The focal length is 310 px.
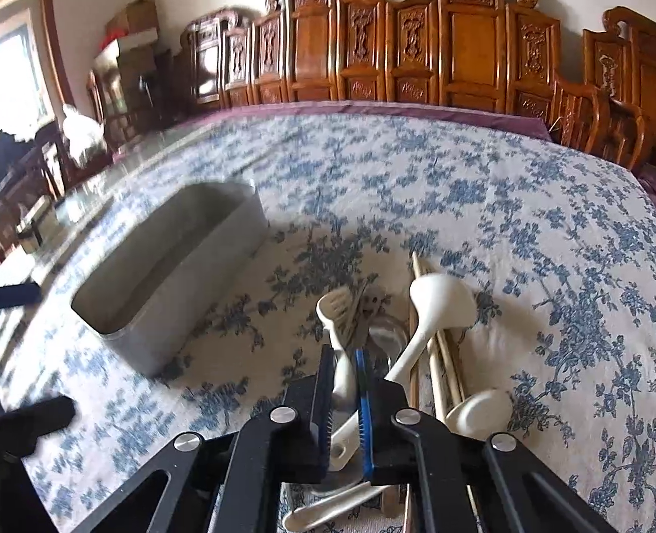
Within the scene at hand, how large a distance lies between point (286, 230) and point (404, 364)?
0.660 feet

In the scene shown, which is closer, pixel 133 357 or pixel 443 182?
pixel 133 357

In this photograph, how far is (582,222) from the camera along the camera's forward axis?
0.275m

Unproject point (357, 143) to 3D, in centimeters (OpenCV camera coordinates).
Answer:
(4.8, -20.8, 49.2)

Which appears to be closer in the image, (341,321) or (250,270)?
(341,321)

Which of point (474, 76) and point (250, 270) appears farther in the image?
point (474, 76)

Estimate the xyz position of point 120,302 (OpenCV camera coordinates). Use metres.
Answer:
(-0.224, 0.036, 0.277)

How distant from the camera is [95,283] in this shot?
246 mm

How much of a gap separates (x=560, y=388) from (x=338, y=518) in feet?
0.547

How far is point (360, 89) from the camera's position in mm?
1169

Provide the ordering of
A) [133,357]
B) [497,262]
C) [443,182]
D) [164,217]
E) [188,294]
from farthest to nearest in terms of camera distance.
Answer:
[443,182] > [164,217] > [497,262] > [188,294] > [133,357]

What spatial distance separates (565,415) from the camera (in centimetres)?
14.0

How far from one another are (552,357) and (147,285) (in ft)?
1.257

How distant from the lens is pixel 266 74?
1321 millimetres

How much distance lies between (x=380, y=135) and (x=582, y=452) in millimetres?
531

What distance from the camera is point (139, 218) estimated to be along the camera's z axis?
42.9 centimetres

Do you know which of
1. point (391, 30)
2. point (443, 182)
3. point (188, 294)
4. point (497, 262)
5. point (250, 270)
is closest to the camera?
point (188, 294)

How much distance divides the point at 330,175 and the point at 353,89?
1.013m

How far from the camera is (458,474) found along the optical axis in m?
0.053

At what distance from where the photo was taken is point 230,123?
0.756 meters

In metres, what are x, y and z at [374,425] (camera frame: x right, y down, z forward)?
(0.012, 0.044, 0.077)

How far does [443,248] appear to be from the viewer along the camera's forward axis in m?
0.274

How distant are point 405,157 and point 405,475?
0.434 m
